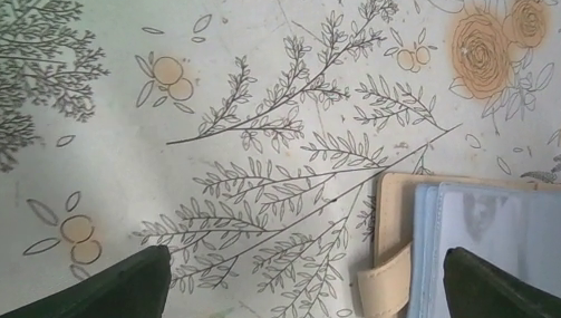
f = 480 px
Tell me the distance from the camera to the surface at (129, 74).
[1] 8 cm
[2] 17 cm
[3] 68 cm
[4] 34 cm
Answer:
[2] 17 cm
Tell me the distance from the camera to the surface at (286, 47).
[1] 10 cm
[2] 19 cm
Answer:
[2] 19 cm
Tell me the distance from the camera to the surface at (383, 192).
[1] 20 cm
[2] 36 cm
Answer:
[1] 20 cm
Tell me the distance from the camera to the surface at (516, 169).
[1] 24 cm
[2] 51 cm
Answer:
[1] 24 cm
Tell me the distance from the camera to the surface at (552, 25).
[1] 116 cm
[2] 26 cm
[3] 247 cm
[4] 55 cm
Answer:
[2] 26 cm
